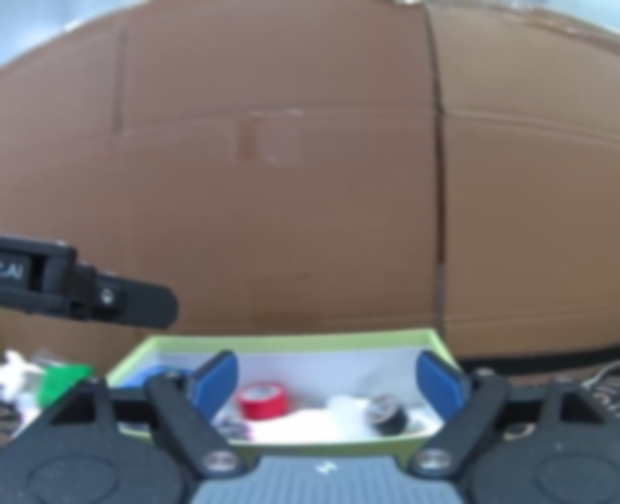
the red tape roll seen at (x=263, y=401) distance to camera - 29.9 cm
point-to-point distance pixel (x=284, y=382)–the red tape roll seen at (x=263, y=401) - 4.2 cm
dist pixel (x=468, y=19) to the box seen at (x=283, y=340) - 40.2 cm
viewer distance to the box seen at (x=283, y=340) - 33.3 cm
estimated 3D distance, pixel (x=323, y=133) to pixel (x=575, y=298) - 35.7 cm
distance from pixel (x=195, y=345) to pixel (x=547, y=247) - 39.7 cm
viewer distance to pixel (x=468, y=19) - 31.4 cm
